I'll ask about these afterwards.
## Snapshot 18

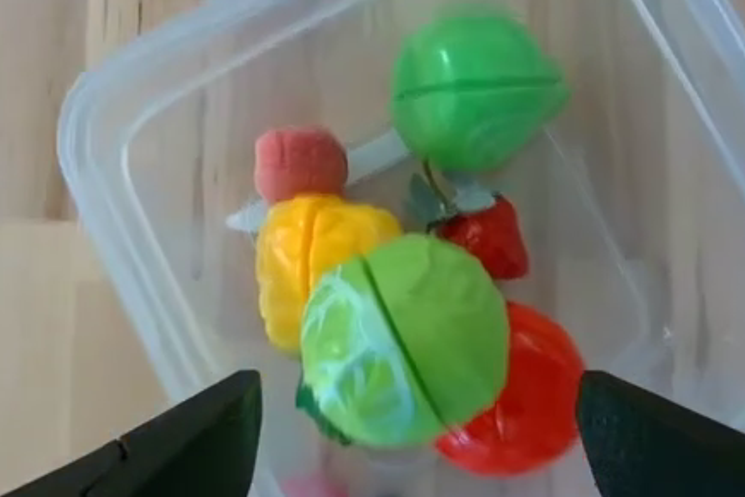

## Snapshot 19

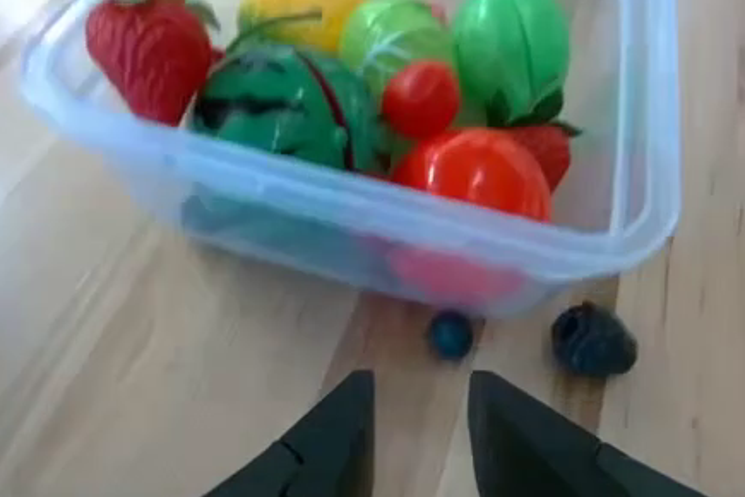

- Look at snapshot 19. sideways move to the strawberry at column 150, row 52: 6.9 cm to the left
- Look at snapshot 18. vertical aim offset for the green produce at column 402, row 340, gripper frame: 0.8 cm up
